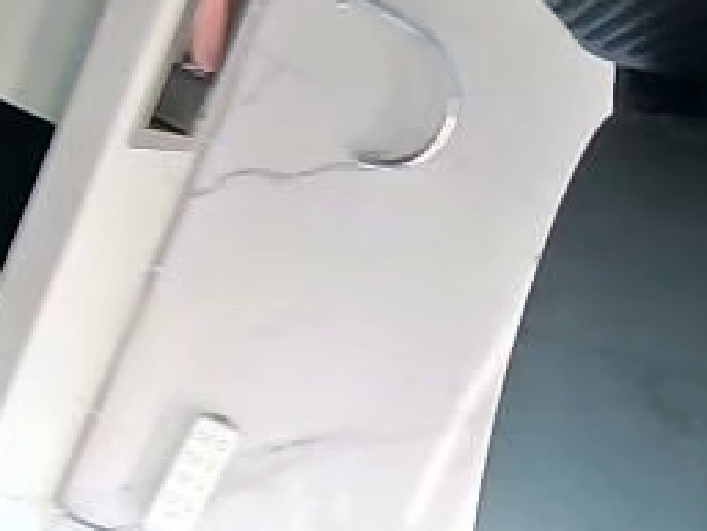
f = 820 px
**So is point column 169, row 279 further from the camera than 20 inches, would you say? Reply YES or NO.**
YES

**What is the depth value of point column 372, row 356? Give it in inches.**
29.0

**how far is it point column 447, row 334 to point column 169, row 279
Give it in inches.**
9.6

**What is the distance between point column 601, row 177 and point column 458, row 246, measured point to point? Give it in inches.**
25.2

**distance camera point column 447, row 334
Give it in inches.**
28.6

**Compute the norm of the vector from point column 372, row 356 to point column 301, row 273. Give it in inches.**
3.7

